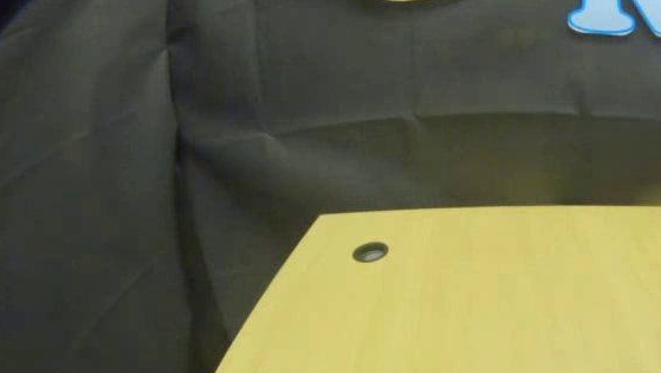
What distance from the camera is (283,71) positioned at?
0.848 metres

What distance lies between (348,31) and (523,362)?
2.549ft

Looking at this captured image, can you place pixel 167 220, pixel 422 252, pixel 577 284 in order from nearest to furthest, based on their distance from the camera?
pixel 577 284 → pixel 422 252 → pixel 167 220

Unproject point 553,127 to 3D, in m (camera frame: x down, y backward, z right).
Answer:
(-0.162, -0.679, 0.445)

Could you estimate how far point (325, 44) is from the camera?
79.7cm

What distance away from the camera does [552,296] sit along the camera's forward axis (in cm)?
42.5

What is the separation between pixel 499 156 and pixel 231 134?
2.142 feet

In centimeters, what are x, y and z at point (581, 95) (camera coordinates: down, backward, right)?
(-24.2, -62.7, 47.7)

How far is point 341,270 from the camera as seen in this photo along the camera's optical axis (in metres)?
0.632

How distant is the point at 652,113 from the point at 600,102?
0.116 m

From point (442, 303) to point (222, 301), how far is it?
2.986 ft

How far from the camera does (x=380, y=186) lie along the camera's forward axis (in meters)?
0.878

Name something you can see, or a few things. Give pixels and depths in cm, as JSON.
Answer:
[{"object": "wall", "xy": [384, 110], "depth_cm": 81.1}, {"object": "desktop", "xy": [479, 312], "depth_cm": 44.3}]

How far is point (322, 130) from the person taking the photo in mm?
872

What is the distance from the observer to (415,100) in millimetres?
781

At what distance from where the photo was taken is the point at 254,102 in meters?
0.896

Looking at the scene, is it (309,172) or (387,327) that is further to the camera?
(309,172)

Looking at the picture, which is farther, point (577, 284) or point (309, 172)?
point (309, 172)
